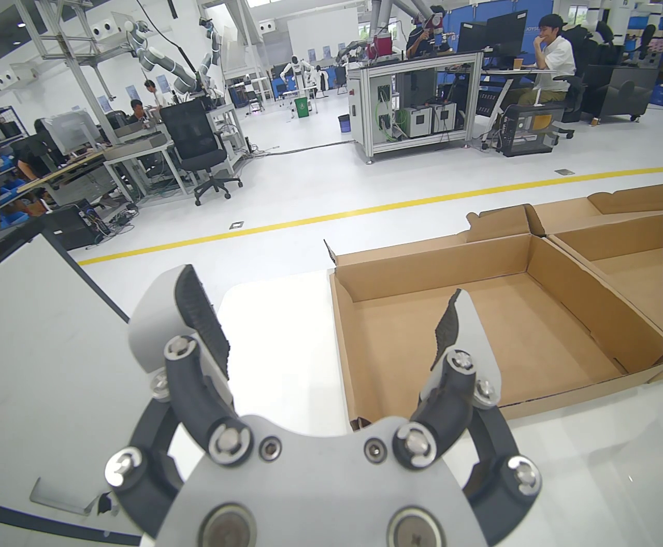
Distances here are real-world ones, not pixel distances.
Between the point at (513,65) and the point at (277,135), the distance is 3.76m.
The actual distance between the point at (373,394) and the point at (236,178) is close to 3.31m.
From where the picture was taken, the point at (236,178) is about 3.07m away.
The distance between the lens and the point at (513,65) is 2.21m.
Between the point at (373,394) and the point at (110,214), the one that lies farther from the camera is the point at (110,214).
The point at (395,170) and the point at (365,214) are 0.93m apart.
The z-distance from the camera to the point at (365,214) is 2.07m.
